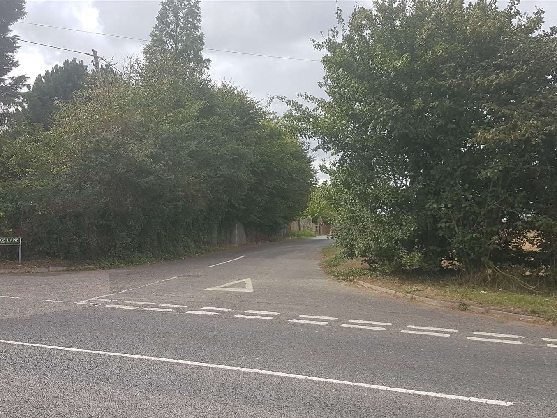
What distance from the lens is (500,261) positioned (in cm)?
1224

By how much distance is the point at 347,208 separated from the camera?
13928 mm

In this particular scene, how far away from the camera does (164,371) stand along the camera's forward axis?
5.24m

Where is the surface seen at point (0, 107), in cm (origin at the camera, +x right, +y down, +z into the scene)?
(-1354, -491, 2353)

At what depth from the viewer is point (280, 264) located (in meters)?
18.9

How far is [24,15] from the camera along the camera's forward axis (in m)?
21.5

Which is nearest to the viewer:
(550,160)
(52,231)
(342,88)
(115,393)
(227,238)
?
(115,393)

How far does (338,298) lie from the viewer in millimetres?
10644

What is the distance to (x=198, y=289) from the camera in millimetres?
11864

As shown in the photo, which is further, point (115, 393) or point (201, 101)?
point (201, 101)

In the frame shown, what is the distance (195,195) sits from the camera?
72.9 feet

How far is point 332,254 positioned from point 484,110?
1325 centimetres

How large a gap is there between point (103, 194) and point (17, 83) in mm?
11925

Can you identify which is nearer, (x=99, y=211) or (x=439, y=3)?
(x=439, y=3)

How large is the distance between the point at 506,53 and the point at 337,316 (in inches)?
281

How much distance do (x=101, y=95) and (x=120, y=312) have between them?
1331cm

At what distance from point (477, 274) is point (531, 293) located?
4.68 ft

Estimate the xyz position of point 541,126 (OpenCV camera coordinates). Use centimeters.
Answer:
(519, -162, 968)

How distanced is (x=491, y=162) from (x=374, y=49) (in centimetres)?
385

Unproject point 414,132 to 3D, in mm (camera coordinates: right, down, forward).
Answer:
(3188, -1794, 11523)

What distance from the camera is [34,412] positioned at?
4.09 metres

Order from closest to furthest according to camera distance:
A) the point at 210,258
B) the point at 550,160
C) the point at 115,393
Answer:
1. the point at 115,393
2. the point at 550,160
3. the point at 210,258

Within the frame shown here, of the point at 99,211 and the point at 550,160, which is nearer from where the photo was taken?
the point at 550,160
